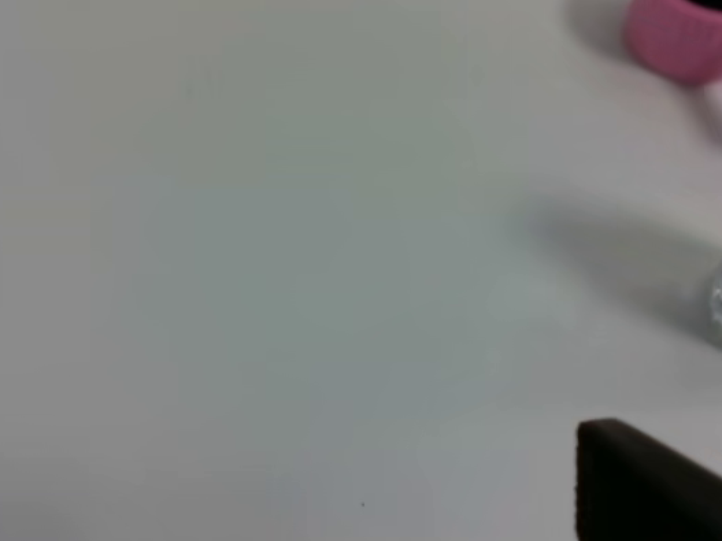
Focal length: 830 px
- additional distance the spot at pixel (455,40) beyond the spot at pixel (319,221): 77 mm
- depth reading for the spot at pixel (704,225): 427 mm
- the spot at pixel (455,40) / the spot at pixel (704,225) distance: 183 mm
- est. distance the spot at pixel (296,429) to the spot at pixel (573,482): 120 mm
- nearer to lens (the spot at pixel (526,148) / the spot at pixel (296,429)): the spot at pixel (296,429)
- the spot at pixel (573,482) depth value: 354 mm
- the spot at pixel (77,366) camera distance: 380 mm
